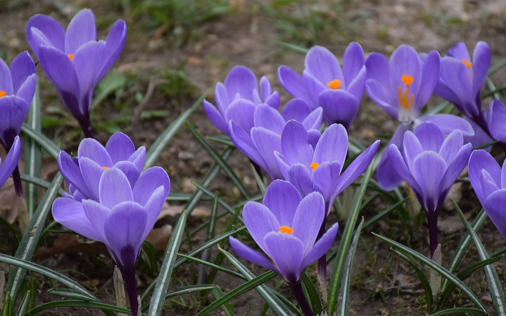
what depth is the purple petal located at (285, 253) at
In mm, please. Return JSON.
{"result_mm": 306}
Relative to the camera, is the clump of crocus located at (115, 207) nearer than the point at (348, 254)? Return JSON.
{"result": true}
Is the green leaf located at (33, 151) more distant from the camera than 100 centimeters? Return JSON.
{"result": false}
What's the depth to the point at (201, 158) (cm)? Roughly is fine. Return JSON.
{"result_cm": 54}
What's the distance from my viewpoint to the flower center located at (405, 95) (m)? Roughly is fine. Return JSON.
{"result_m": 0.40}
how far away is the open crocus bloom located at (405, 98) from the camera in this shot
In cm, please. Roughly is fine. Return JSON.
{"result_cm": 40}
